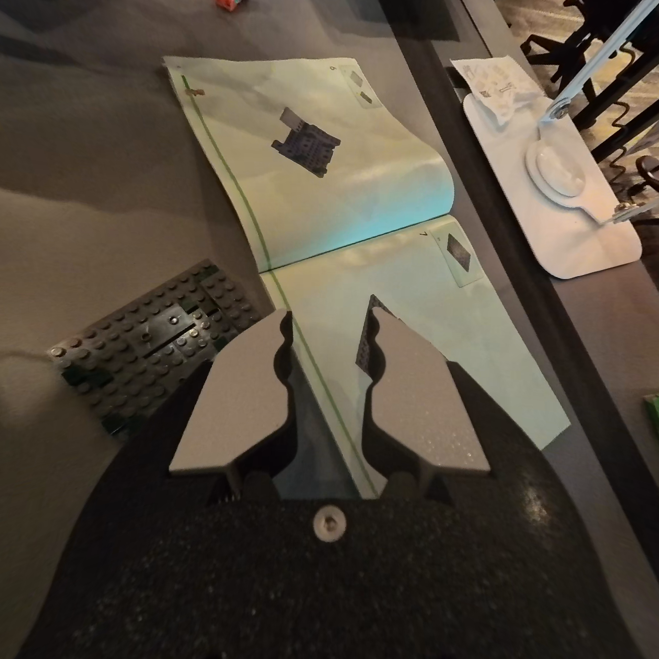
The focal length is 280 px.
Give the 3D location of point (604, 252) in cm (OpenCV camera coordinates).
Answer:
(28.6, -8.0, 28.8)

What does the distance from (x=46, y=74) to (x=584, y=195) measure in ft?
1.58

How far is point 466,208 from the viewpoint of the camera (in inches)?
10.13

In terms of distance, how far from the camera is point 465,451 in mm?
65

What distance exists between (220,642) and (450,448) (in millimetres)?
54

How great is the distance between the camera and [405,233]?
22.5cm

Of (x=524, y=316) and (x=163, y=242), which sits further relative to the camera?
(x=524, y=316)

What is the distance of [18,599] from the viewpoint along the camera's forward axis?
0.12 metres

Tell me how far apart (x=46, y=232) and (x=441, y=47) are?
0.43m

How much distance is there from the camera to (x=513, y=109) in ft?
1.00

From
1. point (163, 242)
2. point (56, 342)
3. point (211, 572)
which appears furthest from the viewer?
point (163, 242)

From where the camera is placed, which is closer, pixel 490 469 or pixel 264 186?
pixel 490 469

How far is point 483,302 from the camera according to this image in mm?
228

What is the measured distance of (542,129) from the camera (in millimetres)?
312

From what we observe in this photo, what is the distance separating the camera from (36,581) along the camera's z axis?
0.12m

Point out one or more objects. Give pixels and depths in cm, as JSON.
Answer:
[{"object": "table", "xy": [89, 178], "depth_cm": 17.6}, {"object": "open white instruction booklet", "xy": [321, 185], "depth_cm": 19.6}]

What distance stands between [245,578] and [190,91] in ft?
0.96

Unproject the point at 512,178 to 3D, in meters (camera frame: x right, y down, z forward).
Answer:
(0.186, -0.154, 0.282)
